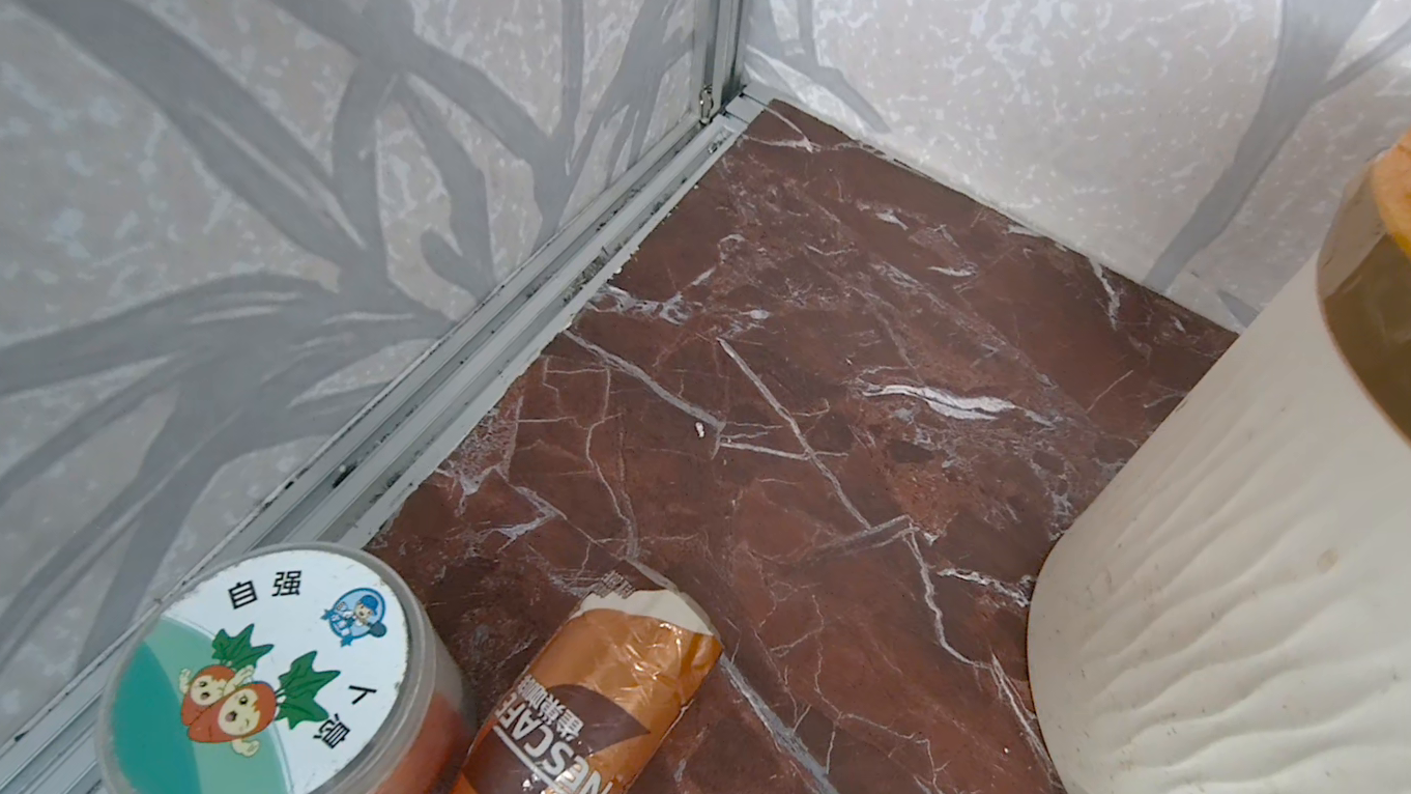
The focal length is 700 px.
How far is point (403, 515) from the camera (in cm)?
32.8
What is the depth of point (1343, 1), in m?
0.400
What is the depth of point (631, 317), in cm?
41.4
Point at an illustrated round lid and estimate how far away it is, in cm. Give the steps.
Position in the image: (260, 684)
Edge pixels: (185, 594), (334, 777)
Span in pixels = √((334 − 185)² + (777 − 594)²) = 236 px
True span ≈ 7.3 cm
Depth = focal length × true span ÷ span in pixels = 700 × 7.3 ÷ 236 = 21.7 cm
